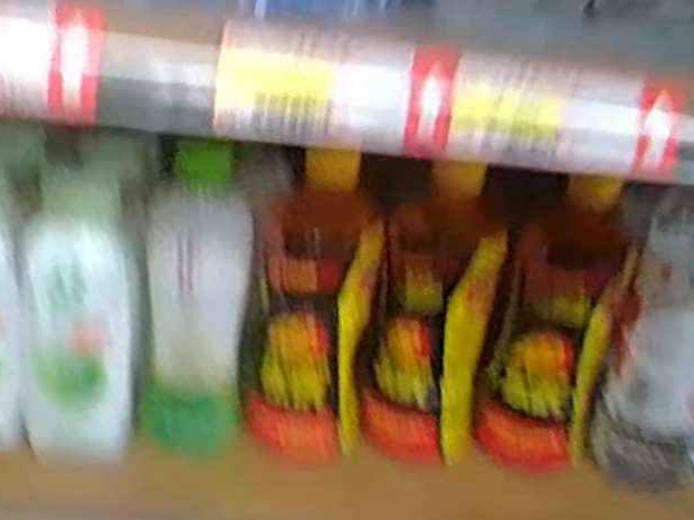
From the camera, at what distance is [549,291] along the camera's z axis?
502 mm

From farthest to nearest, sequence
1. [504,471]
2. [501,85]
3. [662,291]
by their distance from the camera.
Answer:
[504,471] > [662,291] > [501,85]

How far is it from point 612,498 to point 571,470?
3.0 cm

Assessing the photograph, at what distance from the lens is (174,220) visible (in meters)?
0.474

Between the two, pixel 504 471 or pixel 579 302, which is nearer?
pixel 579 302

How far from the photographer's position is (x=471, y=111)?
36.1cm

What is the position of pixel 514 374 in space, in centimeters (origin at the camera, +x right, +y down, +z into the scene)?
(10.2, 7.0, 53.3)

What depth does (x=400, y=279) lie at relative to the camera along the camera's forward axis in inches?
19.97

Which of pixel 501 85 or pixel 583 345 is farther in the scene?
pixel 583 345

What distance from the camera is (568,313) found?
0.504m

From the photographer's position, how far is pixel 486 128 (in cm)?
36.0

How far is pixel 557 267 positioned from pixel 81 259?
0.855ft

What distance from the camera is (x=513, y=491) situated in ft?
1.783

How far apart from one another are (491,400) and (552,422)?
0.040m

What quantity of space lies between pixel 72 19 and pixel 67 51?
1.3cm

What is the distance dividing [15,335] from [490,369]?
27.4 centimetres

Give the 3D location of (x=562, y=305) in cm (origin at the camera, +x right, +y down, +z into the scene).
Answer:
(12.4, 2.6, 50.3)

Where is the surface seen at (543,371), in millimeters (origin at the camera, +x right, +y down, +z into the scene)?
(118, 67, 527)

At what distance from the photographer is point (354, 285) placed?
1.633 feet

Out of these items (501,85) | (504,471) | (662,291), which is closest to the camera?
(501,85)

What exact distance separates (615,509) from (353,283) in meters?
0.214

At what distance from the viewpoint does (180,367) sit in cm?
50.9
